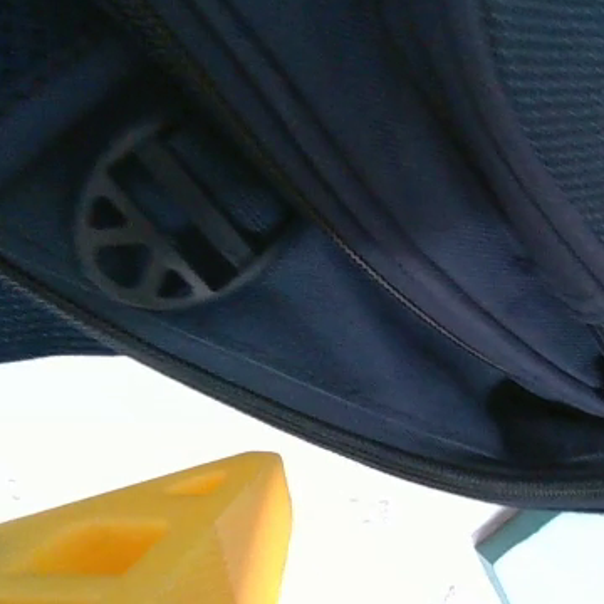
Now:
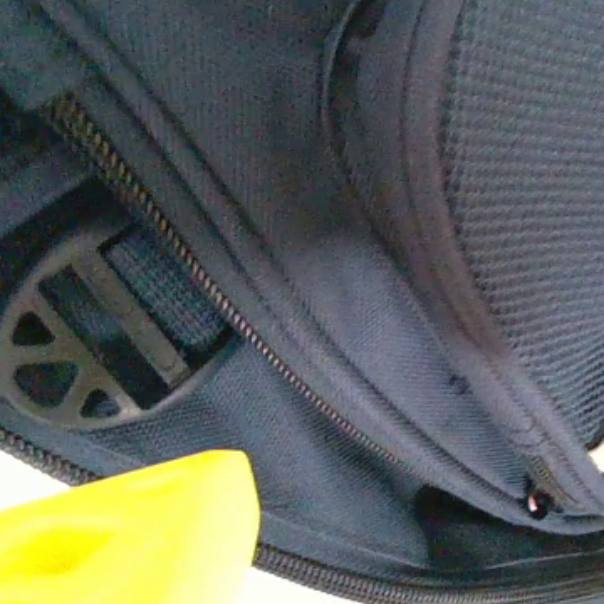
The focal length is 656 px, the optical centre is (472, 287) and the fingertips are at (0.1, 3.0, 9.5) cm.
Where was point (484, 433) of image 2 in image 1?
[552, 313]
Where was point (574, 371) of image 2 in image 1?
out of view
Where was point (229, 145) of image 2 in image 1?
[270, 10]
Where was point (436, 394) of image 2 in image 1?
[501, 275]
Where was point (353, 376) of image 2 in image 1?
[414, 253]
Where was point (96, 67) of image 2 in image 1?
out of view
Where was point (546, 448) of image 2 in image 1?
out of view
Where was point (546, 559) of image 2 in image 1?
out of view
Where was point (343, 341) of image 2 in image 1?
[401, 216]
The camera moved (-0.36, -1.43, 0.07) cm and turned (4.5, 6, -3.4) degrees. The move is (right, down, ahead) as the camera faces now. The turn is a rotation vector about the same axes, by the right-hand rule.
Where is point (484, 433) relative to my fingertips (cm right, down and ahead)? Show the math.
Match in image 1: (552, 313)
Lens distortion: small
With the camera's turn undone = (552, 313) rotated by (-4.5, -6, 3.4) degrees = (480, 367)
Disparity in y = 367 − 433 = -66 px
Pixels from centre = 367 − 287 = 80 px
Depth = (focal length × move down − pixels from centre × move ahead) / disparity = (656 × (-1.43) − 80 × 0.07) / (-66) = (-938.08 − 5.6) / (-66) = -943.68 / (-66) = 14.3 cm
Right of the camera = (x − centre x) × depth / focal length = (484 − 472) × 14.3 / 656 = 0.3 cm
Down from the camera = (y − centre y) × depth / focal length = (433 − 287) × 14.3 / 656 = 3.2 cm
Offset = (right, down, depth) − fingertips = (0.3, 3.2, 14.3) − (0.1, 3.0, 9.5) = (0.2, 0.2, 4.8) cm
Is that point where the fingertips would close? no
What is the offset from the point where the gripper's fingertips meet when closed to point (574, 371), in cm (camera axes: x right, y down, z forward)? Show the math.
Match in image 1: out of view, so can't triangulate
Depth ≈ 13.0 cm
Right of the camera = (x − centre x) × depth / focal length = (574 − 472) × 13.0 / 656 = 2.0 cm
Down from the camera = (y − centre y) × depth / focal length = (371 − 287) × 13.0 / 656 = 1.7 cm
Offset = (right, down, depth) − fingertips = (2.0, 1.7, 13.0) − (0.1, 3.0, 9.5) = (1.9, -1.3, 3.5) cm
Is that point where the fingertips would close? no
